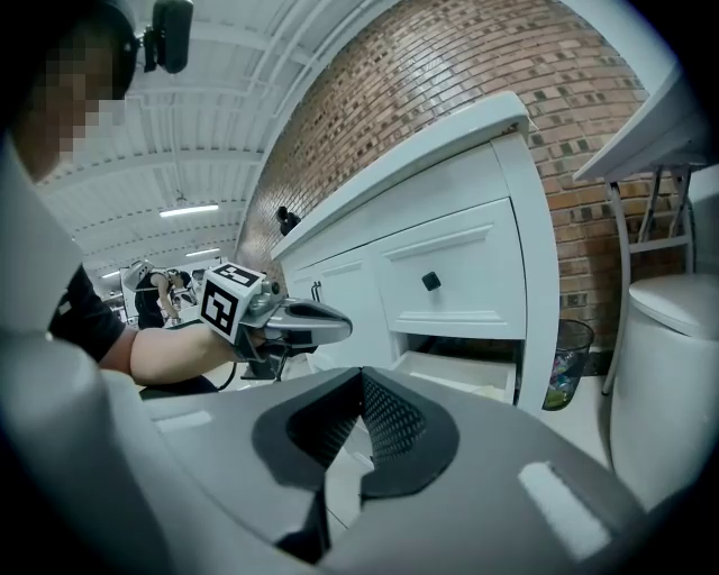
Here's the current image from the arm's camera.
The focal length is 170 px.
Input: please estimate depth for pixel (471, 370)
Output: About 30.8 centimetres.
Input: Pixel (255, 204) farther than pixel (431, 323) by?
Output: Around 231.0 centimetres deeper.
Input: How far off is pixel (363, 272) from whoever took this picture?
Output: About 42.8 centimetres from the camera.
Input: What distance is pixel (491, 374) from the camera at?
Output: 27.4 centimetres.
